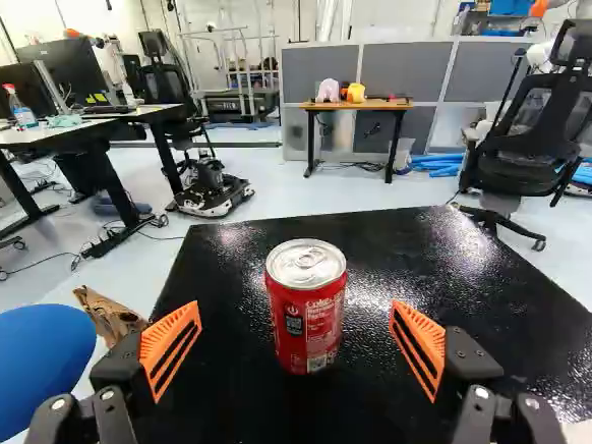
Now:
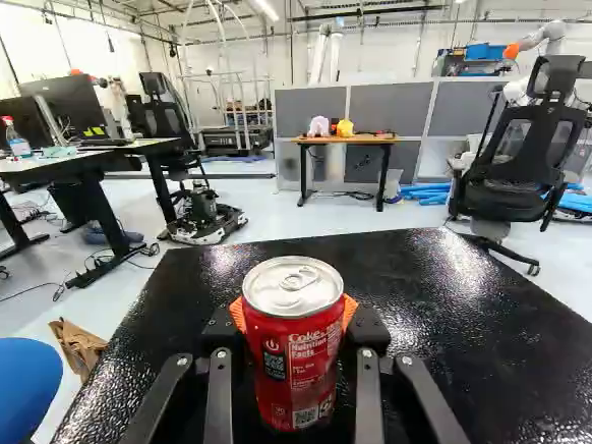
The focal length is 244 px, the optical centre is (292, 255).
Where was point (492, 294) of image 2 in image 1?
[488, 271]
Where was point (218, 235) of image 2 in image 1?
[225, 207]
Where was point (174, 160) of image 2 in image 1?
[178, 127]
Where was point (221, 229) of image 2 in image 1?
[228, 201]
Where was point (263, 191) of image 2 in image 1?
[269, 161]
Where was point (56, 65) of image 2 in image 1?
[49, 25]
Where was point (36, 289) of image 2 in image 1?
[52, 259]
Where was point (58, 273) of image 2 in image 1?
[73, 243]
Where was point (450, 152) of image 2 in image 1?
[465, 120]
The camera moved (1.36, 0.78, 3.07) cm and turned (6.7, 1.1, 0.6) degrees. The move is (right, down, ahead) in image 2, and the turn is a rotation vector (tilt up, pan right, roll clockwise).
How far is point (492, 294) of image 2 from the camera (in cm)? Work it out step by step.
Match in image 1: (488, 271)
Lens distortion: small
Without the rotation = (488, 271) rotated by (-6.7, -1.1, -0.6) degrees = (483, 297)
Disparity in x = 483 − 492 = -9 px, too small to triangulate
Depth by eye ≈ 27.0 cm
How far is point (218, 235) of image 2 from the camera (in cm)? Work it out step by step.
Match in image 1: (225, 207)
Lens distortion: small
Without the rotation = (225, 207) rotated by (-6.7, -1.1, -0.6) degrees = (221, 237)
Disparity in x = 221 − 218 = 3 px, too small to triangulate
Depth by eye ≈ 202.1 cm
